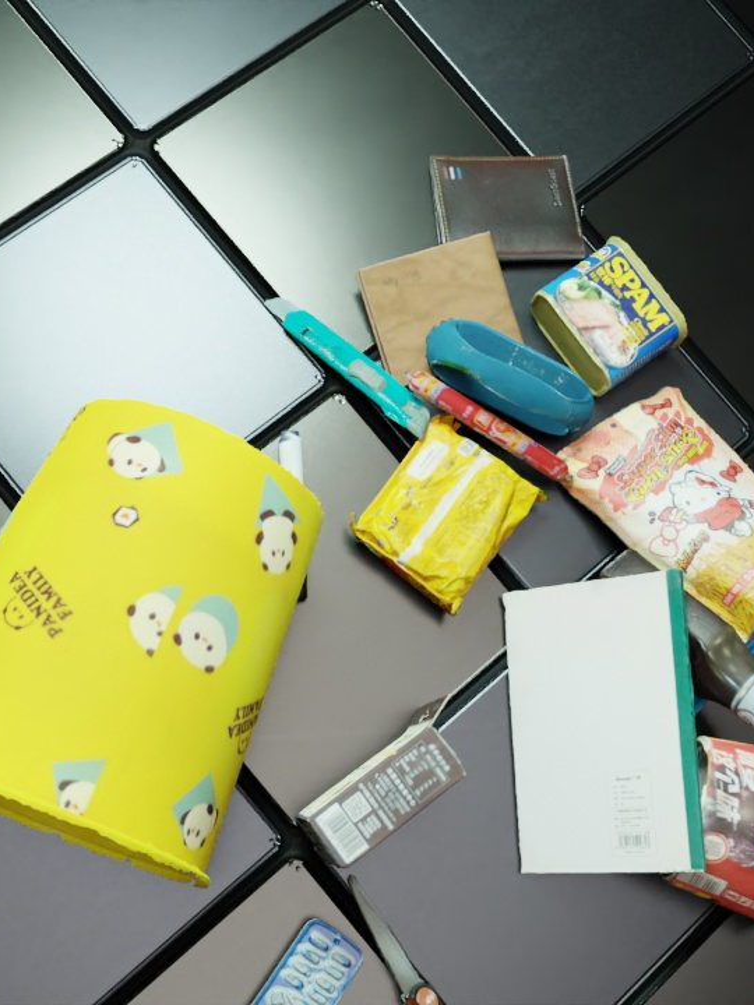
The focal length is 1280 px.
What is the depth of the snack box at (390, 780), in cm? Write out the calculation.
Opposite edges: (297, 822), (452, 695)
Real size ≈ 13.8 cm
Apparent size = √((452 − 297)² + (822 − 695)²) = 200 px
Depth = focal length × real size ÷ apparent size = 1280 × 13.8 ÷ 200 = 88.3 cm
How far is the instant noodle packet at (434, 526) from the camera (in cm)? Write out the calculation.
Opposite edges: (496, 456), (400, 576)
Real size ≈ 11.8 cm
Apparent size = √((496 − 400)² + (576 − 456)²) = 154 px
Depth = focal length × real size ÷ apparent size = 1280 × 11.8 ÷ 154 = 98.1 cm
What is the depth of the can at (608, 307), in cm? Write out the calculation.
Opposite edges: (570, 268), (642, 366)
Real size ≈ 9.8 cm
Apparent size = √((642 − 570)² + (366 − 268)²) = 122 px
Depth = focal length × real size ÷ apparent size = 1280 × 9.8 ÷ 122 = 102.8 cm
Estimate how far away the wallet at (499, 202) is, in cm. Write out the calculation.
Opposite edges: (435, 208), (578, 208)
Real size ≈ 11.8 cm
Apparent size = 578 − 435 = 143 px
Depth = focal length × real size ÷ apparent size = 1280 × 11.8 ÷ 143 = 105.6 cm
